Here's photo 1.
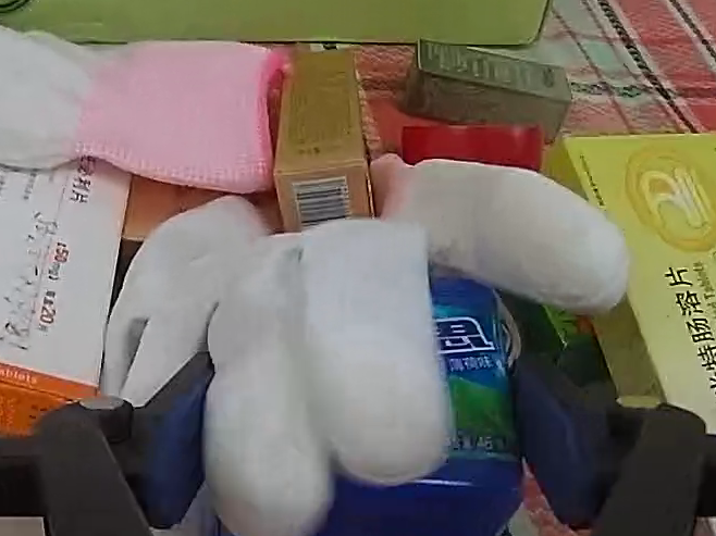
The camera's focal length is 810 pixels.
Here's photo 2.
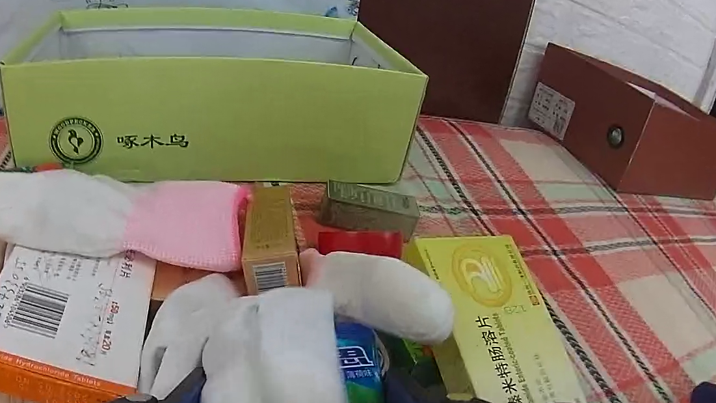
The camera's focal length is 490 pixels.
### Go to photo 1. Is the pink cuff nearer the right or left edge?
Left

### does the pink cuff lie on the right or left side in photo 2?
Left

